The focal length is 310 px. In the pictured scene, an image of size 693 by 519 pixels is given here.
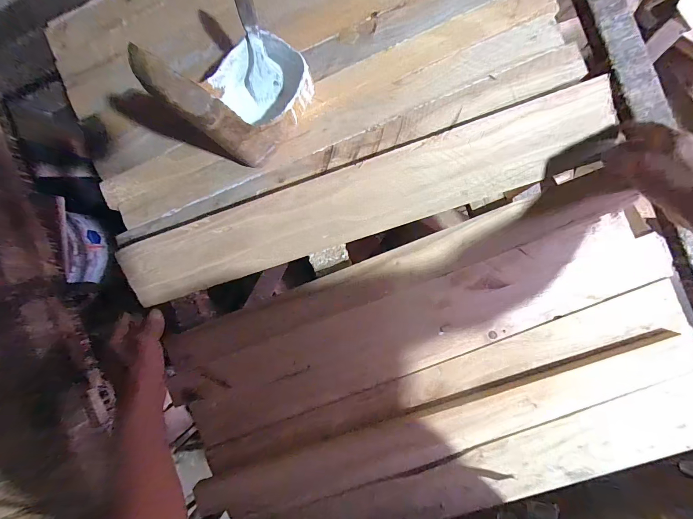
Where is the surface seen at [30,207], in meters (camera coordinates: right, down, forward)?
(-0.585, -0.097, 0.581)

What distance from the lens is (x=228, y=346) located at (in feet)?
1.606

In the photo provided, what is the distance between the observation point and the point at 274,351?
485 millimetres

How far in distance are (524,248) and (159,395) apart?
0.527 meters

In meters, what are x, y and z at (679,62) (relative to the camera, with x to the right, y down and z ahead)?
(0.872, -0.516, 0.821)

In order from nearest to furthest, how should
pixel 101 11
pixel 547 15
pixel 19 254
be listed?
pixel 547 15 → pixel 101 11 → pixel 19 254

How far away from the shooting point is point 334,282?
463mm

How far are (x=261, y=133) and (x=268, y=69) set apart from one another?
0.106 metres

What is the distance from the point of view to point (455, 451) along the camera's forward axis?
0.450 metres

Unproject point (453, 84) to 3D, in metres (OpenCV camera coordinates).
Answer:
(0.150, -0.245, 0.439)

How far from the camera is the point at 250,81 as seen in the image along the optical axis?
1.400 feet

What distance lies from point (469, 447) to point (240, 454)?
1.143ft

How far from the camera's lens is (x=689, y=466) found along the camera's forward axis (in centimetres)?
43.5

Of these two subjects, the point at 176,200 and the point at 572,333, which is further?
the point at 176,200

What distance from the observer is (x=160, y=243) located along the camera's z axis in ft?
1.523

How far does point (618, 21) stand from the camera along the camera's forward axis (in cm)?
44.3

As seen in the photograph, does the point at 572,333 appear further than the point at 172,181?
No

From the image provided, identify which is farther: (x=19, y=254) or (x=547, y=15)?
(x=19, y=254)

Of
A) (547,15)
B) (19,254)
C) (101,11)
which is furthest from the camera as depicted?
(19,254)

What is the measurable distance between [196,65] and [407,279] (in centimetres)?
44.5

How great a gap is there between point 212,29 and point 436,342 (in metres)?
0.566

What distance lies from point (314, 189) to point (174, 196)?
23.6 centimetres

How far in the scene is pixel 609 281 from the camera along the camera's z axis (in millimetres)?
434
